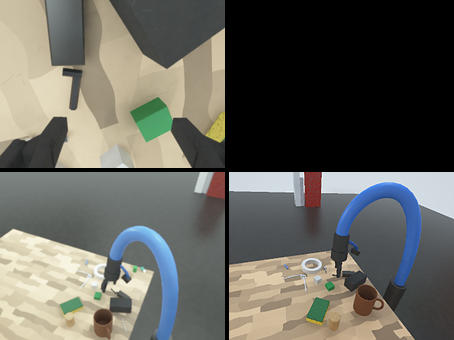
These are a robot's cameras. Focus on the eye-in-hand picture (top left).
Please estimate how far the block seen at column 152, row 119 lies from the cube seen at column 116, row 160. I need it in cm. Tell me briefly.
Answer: It comes to 6.2 cm.
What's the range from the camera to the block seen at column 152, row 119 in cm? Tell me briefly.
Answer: About 16.9 cm from the camera.
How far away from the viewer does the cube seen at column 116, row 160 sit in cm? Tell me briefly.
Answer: I'd estimate 18.3 cm.
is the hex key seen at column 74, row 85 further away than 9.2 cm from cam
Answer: yep
